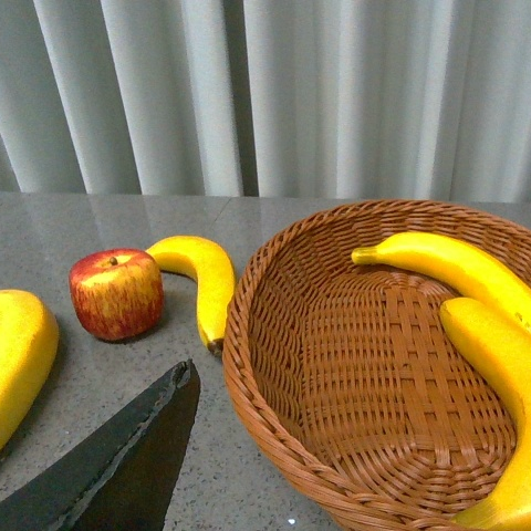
[request] Judged from the camera's view, is the sentence 'the apple is not on the gripper's right' false or true?
(A) true
(B) false
[reply] A
[request] Suppose a coordinate system puts the yellow banana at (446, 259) at a higher x than the apple. Toward which image side, right or left, does x increase?
(A) right
(B) left
[reply] A
[request] Which direction, right or left, would you tug the yellow banana to get it farther from the middle of the image?
(A) right
(B) left
[reply] A
[request] Tapping the basket at (351, 387) on its left edge sends it which way, away from the centre or toward the centre of the image?
(A) away from the centre
(B) toward the centre
[reply] A
